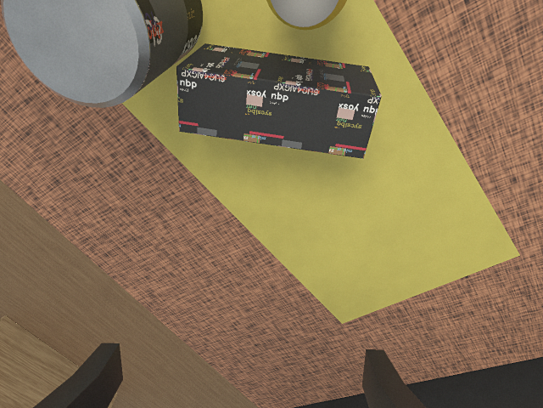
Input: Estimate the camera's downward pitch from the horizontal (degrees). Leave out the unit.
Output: 55
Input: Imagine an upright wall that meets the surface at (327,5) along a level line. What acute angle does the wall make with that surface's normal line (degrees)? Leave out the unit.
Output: 0
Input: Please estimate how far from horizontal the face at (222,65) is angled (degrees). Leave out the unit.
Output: 90
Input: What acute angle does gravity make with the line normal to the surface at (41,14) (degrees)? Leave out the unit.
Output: 0
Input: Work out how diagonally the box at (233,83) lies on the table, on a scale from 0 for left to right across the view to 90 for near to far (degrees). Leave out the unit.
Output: 6
